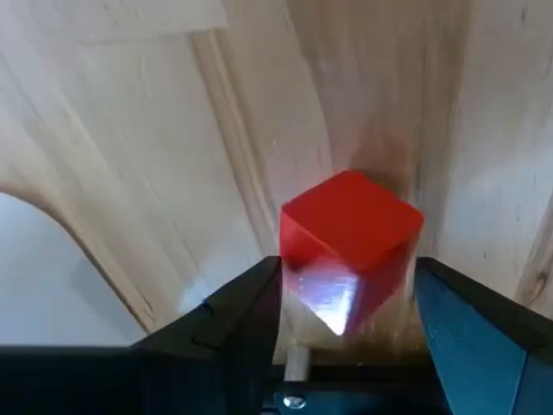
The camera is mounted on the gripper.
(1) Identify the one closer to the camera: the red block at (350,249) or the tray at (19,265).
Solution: red block
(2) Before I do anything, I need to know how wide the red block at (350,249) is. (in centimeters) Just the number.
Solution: 3.9
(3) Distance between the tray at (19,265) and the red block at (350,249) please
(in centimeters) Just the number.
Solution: 11.7
